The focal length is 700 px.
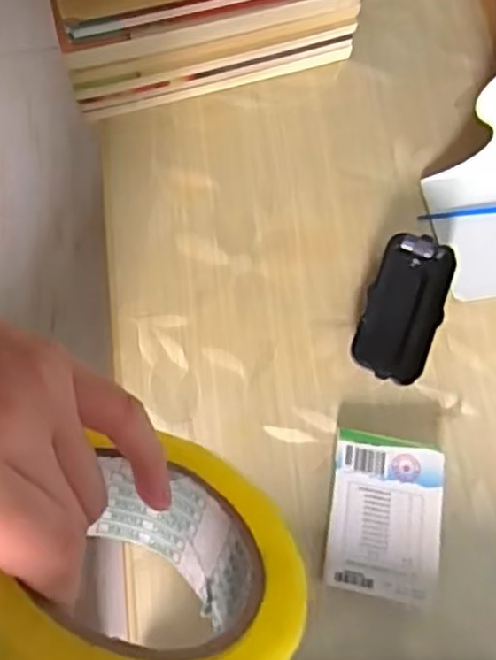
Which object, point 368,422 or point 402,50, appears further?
point 402,50

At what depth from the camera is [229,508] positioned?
26.3 centimetres

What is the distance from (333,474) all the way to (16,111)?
1030 millimetres

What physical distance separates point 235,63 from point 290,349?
234 mm

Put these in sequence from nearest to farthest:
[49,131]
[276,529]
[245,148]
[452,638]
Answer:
[276,529]
[452,638]
[245,148]
[49,131]

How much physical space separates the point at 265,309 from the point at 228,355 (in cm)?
4.7

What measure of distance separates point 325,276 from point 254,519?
327mm

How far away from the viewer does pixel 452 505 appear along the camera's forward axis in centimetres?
53.6

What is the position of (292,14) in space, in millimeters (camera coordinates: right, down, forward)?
(36, -245, 527)

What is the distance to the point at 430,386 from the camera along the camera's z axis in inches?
21.66

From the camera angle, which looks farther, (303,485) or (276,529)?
(303,485)

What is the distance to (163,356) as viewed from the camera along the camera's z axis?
1.766 feet

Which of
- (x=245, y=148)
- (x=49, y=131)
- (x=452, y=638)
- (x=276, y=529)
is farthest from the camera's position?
(x=49, y=131)

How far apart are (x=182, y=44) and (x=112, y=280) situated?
0.653 feet

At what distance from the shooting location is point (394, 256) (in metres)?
0.555

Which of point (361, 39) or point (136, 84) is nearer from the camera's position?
point (136, 84)

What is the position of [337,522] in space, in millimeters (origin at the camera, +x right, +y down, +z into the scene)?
(58, 128, 518)

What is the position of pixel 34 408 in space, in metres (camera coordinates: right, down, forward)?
(-0.066, 0.024, 0.214)

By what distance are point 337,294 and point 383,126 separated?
0.156 metres

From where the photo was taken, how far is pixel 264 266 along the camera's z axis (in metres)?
0.564

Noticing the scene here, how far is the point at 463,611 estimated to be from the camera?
1.716 ft

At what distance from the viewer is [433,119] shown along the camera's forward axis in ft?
1.946

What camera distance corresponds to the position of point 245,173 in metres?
0.575
